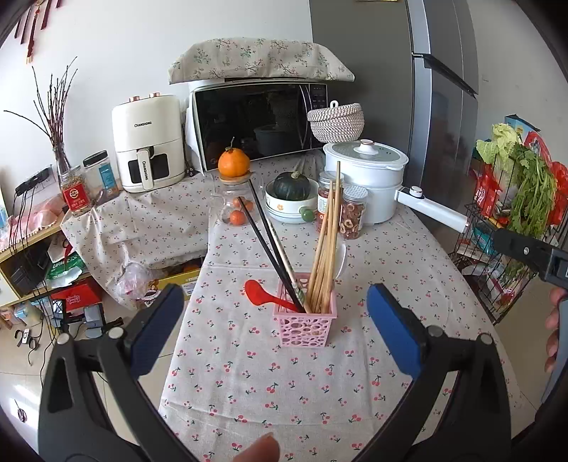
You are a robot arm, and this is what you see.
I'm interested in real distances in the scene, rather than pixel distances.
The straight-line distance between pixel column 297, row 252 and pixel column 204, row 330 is 10.1 inches.
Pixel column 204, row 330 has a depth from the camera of 12.8 inches.
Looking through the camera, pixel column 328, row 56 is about 21.5 inches away.
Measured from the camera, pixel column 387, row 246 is 18.6 inches away.
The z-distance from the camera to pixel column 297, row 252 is 18.9 inches.
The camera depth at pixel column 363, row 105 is 28.3 inches.
